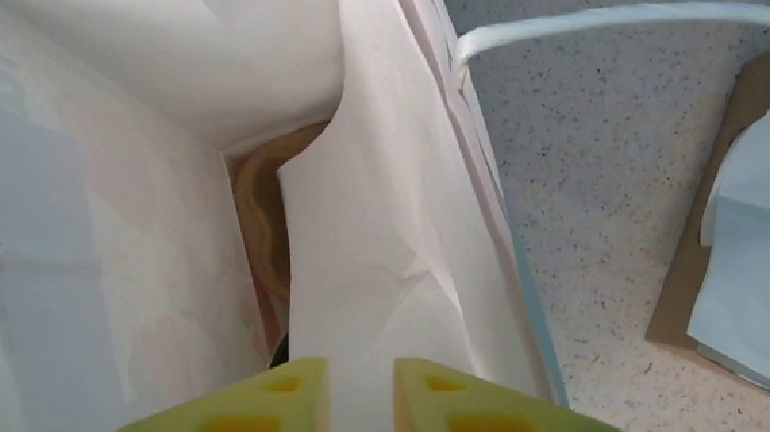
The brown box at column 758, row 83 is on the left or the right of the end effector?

The brown box at column 758, row 83 lies to the gripper's right.

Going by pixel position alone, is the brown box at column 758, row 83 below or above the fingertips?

The brown box at column 758, row 83 appears above the fingertips in the photo.

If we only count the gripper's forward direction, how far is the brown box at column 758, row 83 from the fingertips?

The approach-axis offset between the TCP and the brown box at column 758, row 83 is 257mm.

